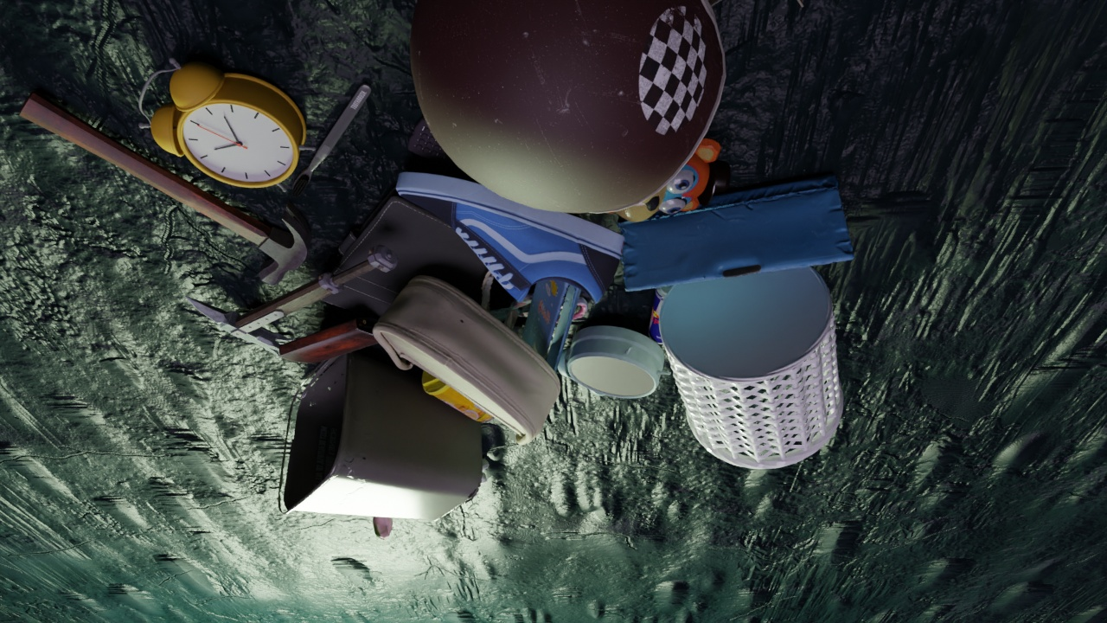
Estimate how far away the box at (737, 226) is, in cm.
83.7
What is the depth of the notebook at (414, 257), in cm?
92.7
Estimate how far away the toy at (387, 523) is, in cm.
128.1
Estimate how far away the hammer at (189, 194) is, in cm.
83.1
